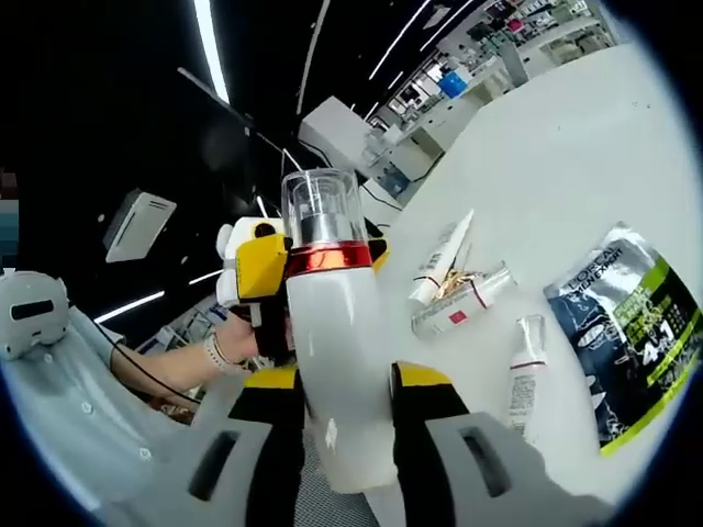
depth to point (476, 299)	20.1 cm
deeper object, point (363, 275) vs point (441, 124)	point (441, 124)
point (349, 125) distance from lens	405.2 cm
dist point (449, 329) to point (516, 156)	36.0 cm
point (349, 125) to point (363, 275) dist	482.0 cm
